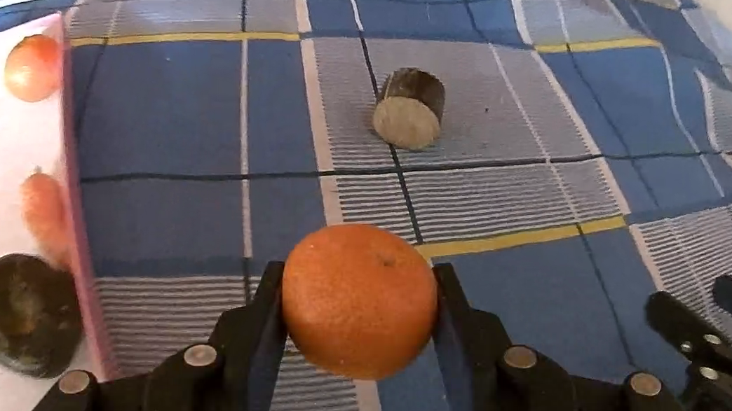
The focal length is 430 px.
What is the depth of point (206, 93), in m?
0.227
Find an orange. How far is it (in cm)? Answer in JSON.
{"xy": [359, 290], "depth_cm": 8.9}
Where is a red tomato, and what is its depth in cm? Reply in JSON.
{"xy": [31, 75], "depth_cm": 17.8}
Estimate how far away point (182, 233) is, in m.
0.175
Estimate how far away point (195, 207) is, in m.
0.184
